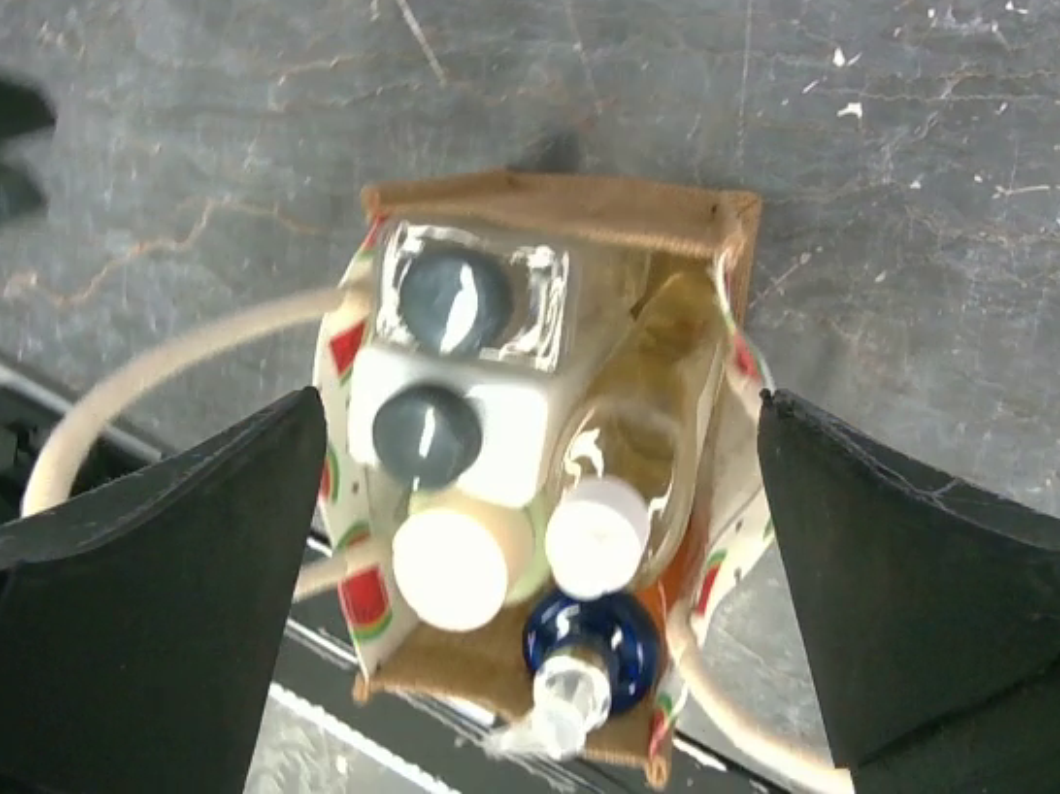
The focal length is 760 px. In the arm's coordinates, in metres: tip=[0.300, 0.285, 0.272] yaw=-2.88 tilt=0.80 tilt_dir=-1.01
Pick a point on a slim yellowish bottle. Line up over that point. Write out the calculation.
Slim yellowish bottle: at (606, 525)
Going straight down, the gripper lands at: (665, 315)
Offset right in the picture ≈ -0.003 m
Offset up in the picture ≈ -0.054 m
Picture right, in the arm's axes = (cos(yaw), sin(yaw)) = (cos(-2.88), sin(-2.88)) = (-0.966, -0.259)
Picture up, in the arm's axes = (-sin(yaw), cos(yaw)) = (0.259, -0.966)
Move = offset right × picture right + offset up × picture up = -0.003 × (-0.966, -0.259) + (-0.054) × (0.259, -0.966) = (-0.011, 0.053) m
Target = tip + move = (0.300, 0.285) + (-0.011, 0.053) = (0.289, 0.338) m
Length of the move = √((-0.011)² + 0.053²) = 0.054 m
Already lined up (within 0.02 m)? 0.054 ≥ 0.02, so no
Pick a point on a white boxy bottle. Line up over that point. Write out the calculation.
White boxy bottle: at (441, 426)
Going straight down, the gripper lands at: (665, 315)
Offset right in the picture ≈ -0.057 m
Offset up in the picture ≈ -0.026 m
Picture right, in the arm's axes = (cos(yaw), sin(yaw)) = (cos(-2.88), sin(-2.88)) = (-0.966, -0.259)
Picture up, in the arm's axes = (-sin(yaw), cos(yaw)) = (0.259, -0.966)
Move = offset right × picture right + offset up × picture up = -0.057 × (-0.966, -0.259) + (-0.026) × (0.259, -0.966) = (0.048, 0.040) m
Target = tip + move = (0.300, 0.285) + (0.048, 0.040) = (0.348, 0.325) m
Length of the move = √(0.048² + 0.040²) = 0.062 m
Already lined up (within 0.02 m)? 0.062 ≥ 0.02, so no
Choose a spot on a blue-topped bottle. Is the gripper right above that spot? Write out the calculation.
Blue-topped bottle: at (591, 639)
Going straight down, the gripper lands at: (665, 315)
Offset right in the picture ≈ -0.017 m
Offset up in the picture ≈ -0.117 m
Picture right, in the arm's axes = (cos(yaw), sin(yaw)) = (cos(-2.88), sin(-2.88)) = (-0.966, -0.259)
Picture up, in the arm's axes = (-sin(yaw), cos(yaw)) = (0.259, -0.966)
Move = offset right × picture right + offset up × picture up = -0.017 × (-0.966, -0.259) + (-0.117) × (0.259, -0.966) = (-0.014, 0.117) m
Target = tip + move = (0.300, 0.285) + (-0.014, 0.117) = (0.286, 0.402) m
Length of the move = √((-0.014)² + 0.117²) = 0.118 m
Lined up (within 0.02 m)? 0.118 ≥ 0.02, so no
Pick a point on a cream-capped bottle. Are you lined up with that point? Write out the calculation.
Cream-capped bottle: at (451, 565)
Going straight down, the gripper lands at: (665, 315)
Offset right in the picture ≈ -0.065 m
Offset up in the picture ≈ -0.086 m
Picture right, in the arm's axes = (cos(yaw), sin(yaw)) = (cos(-2.88), sin(-2.88)) = (-0.966, -0.259)
Picture up, in the arm's axes = (-sin(yaw), cos(yaw)) = (0.259, -0.966)
Move = offset right × picture right + offset up × picture up = -0.065 × (-0.966, -0.259) + (-0.086) × (0.259, -0.966) = (0.041, 0.100) m
Target = tip + move = (0.300, 0.285) + (0.041, 0.100) = (0.341, 0.385) m
Length of the move = √(0.041² + 0.100²) = 0.108 m
Lined up (within 0.02 m)? 0.108 ≥ 0.02, so no
